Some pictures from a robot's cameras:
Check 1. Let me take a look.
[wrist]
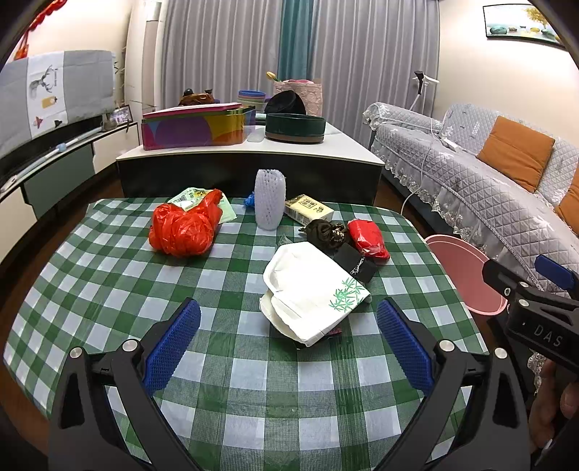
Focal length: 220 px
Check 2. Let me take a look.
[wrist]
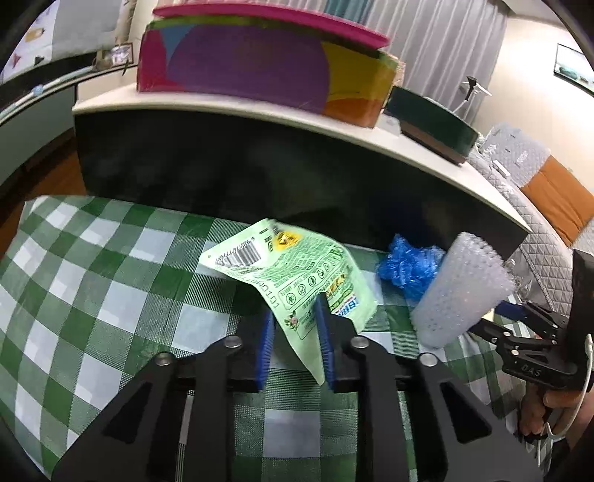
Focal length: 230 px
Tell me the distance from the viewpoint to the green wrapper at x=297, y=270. 0.141 meters
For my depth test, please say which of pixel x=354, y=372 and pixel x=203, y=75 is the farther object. pixel x=203, y=75
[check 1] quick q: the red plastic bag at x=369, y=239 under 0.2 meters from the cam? no
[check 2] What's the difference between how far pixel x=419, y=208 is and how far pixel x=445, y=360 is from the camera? 0.040 meters
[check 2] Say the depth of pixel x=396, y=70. 0.150 meters
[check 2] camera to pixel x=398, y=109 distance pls 0.233 meters
